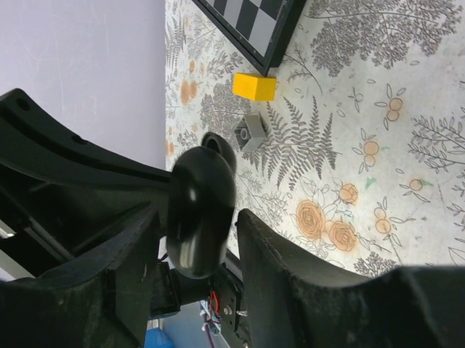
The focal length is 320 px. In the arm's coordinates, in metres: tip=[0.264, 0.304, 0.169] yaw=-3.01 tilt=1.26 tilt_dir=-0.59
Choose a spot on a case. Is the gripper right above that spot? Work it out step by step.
Case: at (201, 206)
Going straight down, the gripper lands at: (421, 185)
Gap right in the image ≈ 0.024 m, after correcting for the viewing angle (in raw pixels, the point is left of the landing spot)
Gap up in the image ≈ 0.011 m, after correcting for the viewing angle (in raw pixels, the point is below the landing spot)
Image right, in the arm's axes = (cos(yaw), sin(yaw)) = (cos(-3.01), sin(-3.01)) = (-0.991, -0.131)
Image up, in the arm's axes = (-sin(yaw), cos(yaw)) = (0.131, -0.991)
Move = gap right × image right + gap up × image up = 0.024 × (-0.991, -0.131) + 0.011 × (0.131, -0.991) = (-0.022, -0.014) m
Target = tip + move = (0.264, 0.304) + (-0.022, -0.014) = (0.242, 0.290) m
Length of the move = √((-0.022)² + (-0.014)²) = 0.026 m
Lined up (within 0.02 m)? 0.026 ≥ 0.02, so no
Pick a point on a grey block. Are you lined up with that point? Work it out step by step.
Grey block: at (251, 132)
Going straight down, the gripper lands at: (421, 185)
Gap right in the image ≈ -0.177 m
Gap up in the image ≈ 0.028 m
Image right, in the arm's axes = (cos(yaw), sin(yaw)) = (cos(-3.01), sin(-3.01)) = (-0.991, -0.131)
Image up, in the arm's axes = (-sin(yaw), cos(yaw)) = (0.131, -0.991)
Move = gap right × image right + gap up × image up = -0.177 × (-0.991, -0.131) + 0.028 × (0.131, -0.991) = (0.179, -0.005) m
Target = tip + move = (0.264, 0.304) + (0.179, -0.005) = (0.443, 0.299) m
Length of the move = √(0.179² + (-0.005)²) = 0.179 m
Lined up (within 0.02 m)? 0.179 ≥ 0.02, so no
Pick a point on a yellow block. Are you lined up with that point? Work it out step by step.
Yellow block: at (254, 86)
Going straight down, the gripper lands at: (421, 185)
Gap right in the image ≈ -0.167 m
Gap up in the image ≈ 0.078 m
Image right, in the arm's axes = (cos(yaw), sin(yaw)) = (cos(-3.01), sin(-3.01)) = (-0.991, -0.131)
Image up, in the arm's axes = (-sin(yaw), cos(yaw)) = (0.131, -0.991)
Move = gap right × image right + gap up × image up = -0.167 × (-0.991, -0.131) + 0.078 × (0.131, -0.991) = (0.176, -0.055) m
Target = tip + move = (0.264, 0.304) + (0.176, -0.055) = (0.440, 0.249) m
Length of the move = √(0.176² + (-0.055)²) = 0.184 m
Lined up (within 0.02 m)? 0.184 ≥ 0.02, so no
